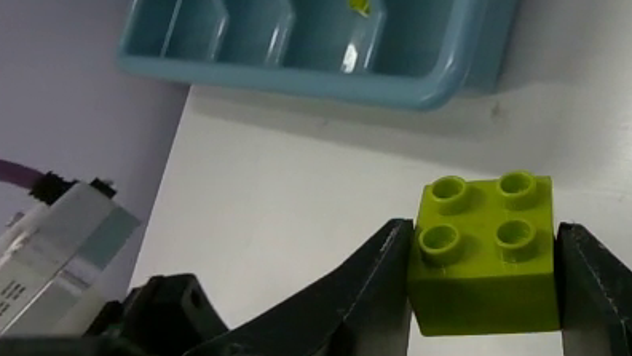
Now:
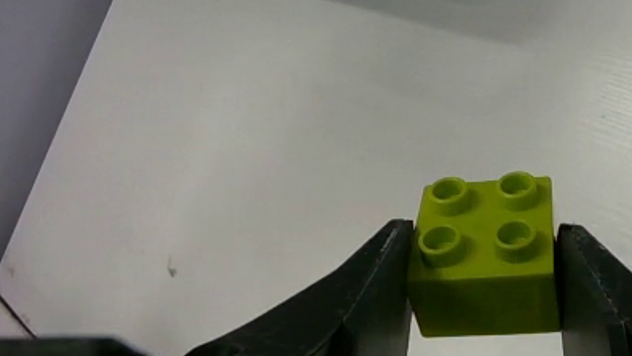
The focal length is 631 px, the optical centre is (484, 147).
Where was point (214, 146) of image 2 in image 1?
[262, 303]
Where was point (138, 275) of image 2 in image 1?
out of view
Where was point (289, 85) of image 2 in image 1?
[325, 237]
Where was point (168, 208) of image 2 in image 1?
out of view
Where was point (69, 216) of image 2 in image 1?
out of view
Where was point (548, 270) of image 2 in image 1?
on the gripper
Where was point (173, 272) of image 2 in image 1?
out of view
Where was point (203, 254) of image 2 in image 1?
out of view
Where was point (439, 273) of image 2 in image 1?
moved
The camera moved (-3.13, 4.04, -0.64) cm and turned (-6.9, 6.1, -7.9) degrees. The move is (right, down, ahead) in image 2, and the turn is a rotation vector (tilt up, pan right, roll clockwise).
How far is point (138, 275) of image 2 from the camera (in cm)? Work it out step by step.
Same point in image 1: out of view, so can't triangulate
Depth by eye ≈ 54.7 cm
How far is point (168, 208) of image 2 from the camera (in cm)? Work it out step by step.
Same point in image 1: out of view, so can't triangulate
Depth by eye ≈ 54.7 cm
